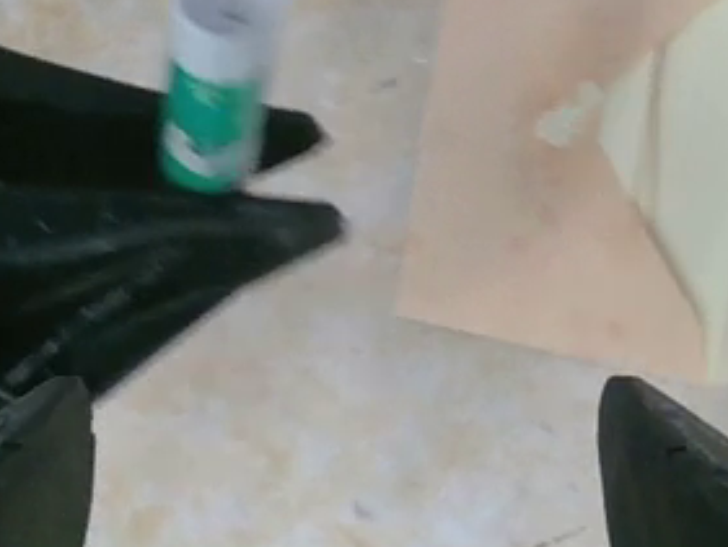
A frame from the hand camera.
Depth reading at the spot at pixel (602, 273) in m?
0.37 m
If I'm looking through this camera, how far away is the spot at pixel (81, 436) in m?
0.14 m
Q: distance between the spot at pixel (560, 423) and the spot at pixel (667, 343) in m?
0.05 m
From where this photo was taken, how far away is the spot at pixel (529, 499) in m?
0.39 m
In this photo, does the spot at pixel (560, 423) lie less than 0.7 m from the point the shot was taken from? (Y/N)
Y
